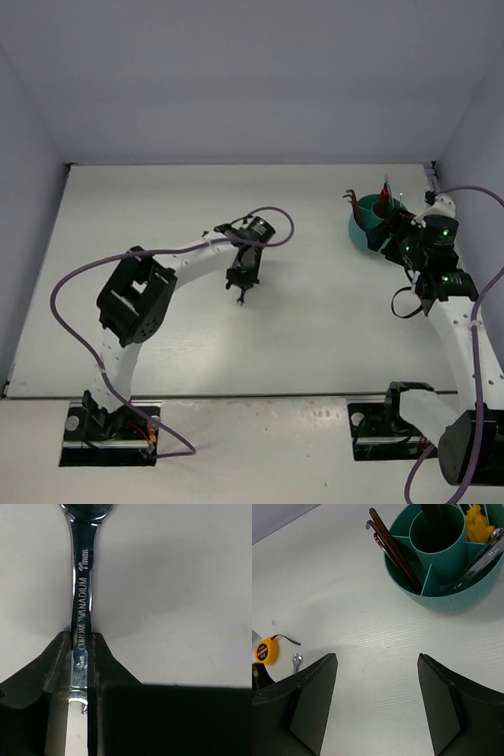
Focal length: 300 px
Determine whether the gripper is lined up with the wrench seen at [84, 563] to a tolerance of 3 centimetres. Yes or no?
No

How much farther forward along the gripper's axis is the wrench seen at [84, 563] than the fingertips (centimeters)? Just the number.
1.1

